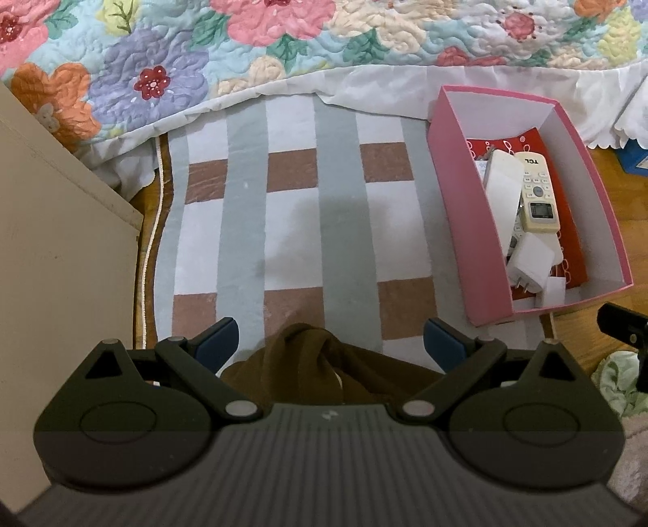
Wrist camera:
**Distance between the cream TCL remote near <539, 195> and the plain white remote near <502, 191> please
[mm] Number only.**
69

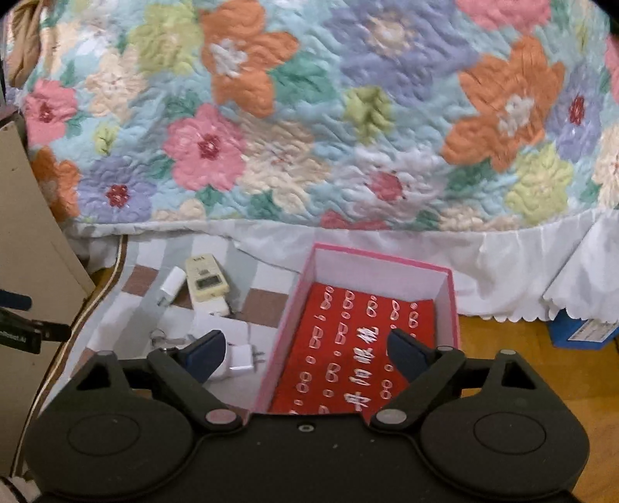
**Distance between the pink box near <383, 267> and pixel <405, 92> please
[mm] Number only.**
249

